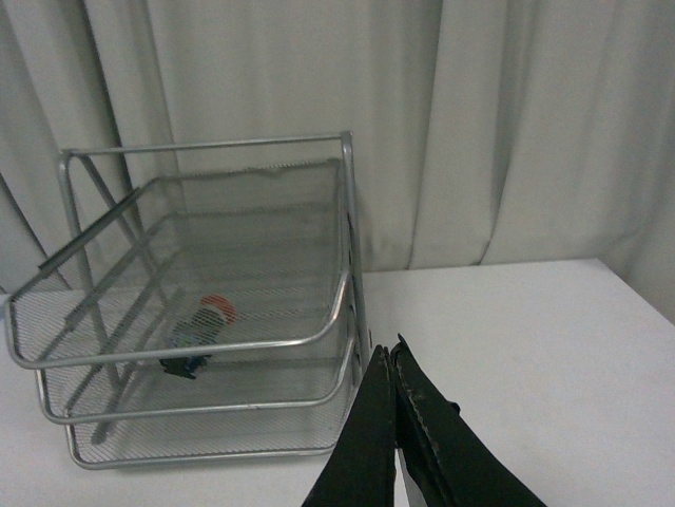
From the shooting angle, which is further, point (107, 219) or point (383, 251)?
point (383, 251)

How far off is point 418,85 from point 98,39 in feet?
1.253

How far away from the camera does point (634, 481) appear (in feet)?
1.193

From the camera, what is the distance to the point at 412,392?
7.9 cm

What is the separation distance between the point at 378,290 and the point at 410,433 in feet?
1.864

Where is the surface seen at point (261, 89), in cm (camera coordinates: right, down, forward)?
(-9.6, -21.1, 52.3)

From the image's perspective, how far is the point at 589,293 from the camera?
60.5cm

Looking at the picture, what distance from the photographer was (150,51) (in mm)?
492

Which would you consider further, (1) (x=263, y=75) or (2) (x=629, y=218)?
(2) (x=629, y=218)

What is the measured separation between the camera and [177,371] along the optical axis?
1.289 ft

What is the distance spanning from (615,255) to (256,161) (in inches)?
22.62

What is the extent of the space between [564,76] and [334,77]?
0.930ft

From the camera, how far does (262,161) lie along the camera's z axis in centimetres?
56.8

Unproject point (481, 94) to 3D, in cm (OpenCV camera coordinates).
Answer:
(18.0, -20.5, 52.3)

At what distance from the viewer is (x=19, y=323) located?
319 mm

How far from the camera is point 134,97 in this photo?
0.517m

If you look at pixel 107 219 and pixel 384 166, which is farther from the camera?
pixel 384 166

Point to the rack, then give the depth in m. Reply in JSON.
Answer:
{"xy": [349, 243], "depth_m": 0.353}
